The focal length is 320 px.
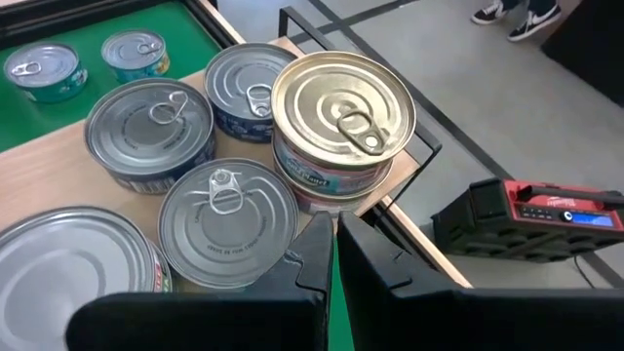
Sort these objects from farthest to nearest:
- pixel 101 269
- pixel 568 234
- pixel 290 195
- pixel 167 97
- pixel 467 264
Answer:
1. pixel 467 264
2. pixel 568 234
3. pixel 167 97
4. pixel 290 195
5. pixel 101 269

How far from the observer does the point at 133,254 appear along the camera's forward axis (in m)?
0.152

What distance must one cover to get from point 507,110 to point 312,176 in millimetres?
1897

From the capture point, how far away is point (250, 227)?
0.196 meters

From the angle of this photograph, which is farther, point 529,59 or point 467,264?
point 529,59

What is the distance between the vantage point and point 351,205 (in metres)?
0.221

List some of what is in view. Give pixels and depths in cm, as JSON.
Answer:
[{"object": "gold-lidded can", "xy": [340, 107], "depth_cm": 18.9}]

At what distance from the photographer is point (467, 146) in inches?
61.45

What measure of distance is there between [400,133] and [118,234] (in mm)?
158

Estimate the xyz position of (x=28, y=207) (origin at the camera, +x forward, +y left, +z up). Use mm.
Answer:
(215, 193, -23)

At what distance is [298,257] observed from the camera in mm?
72

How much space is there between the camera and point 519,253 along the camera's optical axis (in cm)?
119.6

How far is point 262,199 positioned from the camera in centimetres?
20.7

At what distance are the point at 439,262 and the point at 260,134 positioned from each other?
0.260 m

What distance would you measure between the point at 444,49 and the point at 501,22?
1.906 feet

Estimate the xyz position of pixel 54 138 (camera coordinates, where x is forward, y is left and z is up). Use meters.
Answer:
(0.244, 0.199, 0.027)

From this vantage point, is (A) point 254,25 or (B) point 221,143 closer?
(B) point 221,143

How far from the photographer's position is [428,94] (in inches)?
67.45
